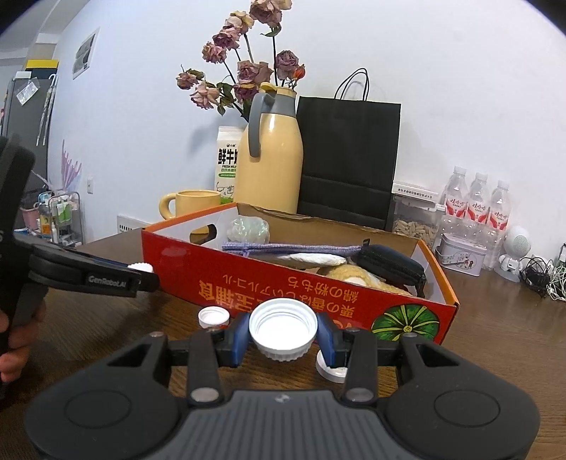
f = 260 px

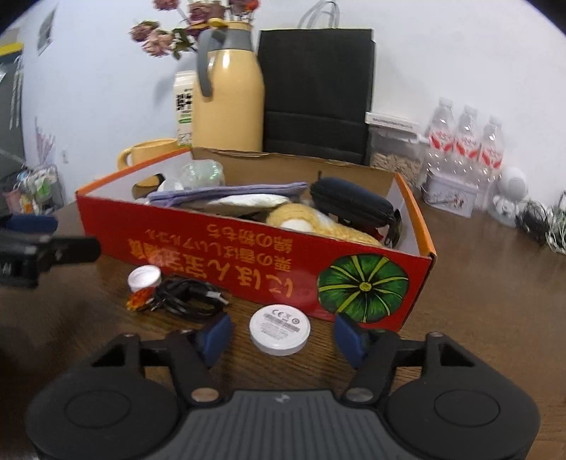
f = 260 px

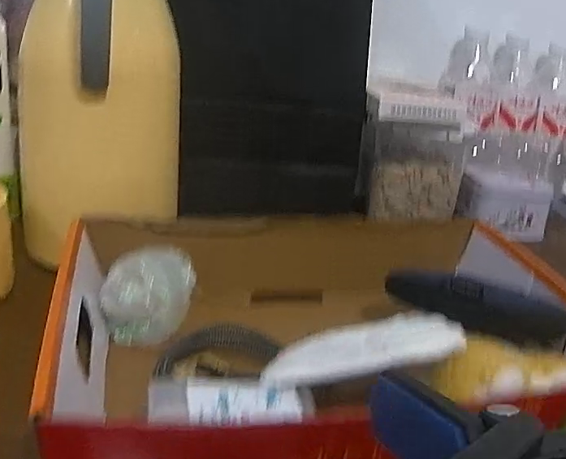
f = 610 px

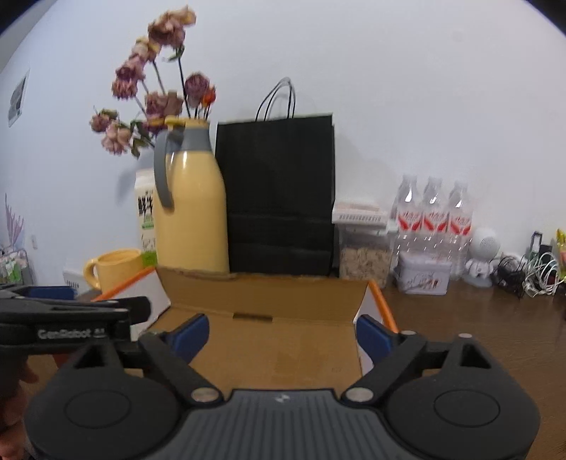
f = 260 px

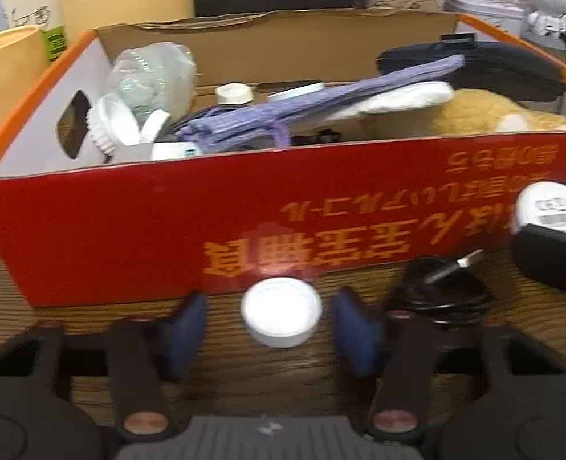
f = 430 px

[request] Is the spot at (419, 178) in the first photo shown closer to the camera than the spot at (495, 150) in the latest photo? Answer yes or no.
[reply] No
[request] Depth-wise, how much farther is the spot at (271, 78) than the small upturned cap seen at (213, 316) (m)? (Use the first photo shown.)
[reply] 0.29 m
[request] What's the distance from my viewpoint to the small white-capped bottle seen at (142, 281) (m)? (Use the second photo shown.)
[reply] 0.20 m
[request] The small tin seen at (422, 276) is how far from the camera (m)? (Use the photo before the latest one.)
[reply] 0.44 m
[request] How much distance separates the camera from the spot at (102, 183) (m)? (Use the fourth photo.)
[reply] 0.75 m
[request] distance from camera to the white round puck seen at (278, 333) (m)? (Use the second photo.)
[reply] 0.17 m
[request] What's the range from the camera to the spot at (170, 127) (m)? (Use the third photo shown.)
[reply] 0.49 m
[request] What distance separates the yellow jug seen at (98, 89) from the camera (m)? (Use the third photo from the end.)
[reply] 0.42 m
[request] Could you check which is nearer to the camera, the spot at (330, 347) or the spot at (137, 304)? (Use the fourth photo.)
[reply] The spot at (137, 304)
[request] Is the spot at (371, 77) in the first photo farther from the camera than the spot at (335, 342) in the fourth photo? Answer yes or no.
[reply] Yes
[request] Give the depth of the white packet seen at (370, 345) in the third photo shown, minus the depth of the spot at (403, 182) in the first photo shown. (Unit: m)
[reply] -0.29 m
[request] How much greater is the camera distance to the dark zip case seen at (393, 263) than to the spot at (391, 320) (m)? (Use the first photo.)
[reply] 0.04 m
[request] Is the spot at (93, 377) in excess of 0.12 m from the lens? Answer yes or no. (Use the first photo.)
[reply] No
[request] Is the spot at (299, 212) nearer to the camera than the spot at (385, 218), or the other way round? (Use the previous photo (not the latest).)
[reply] The spot at (385, 218)
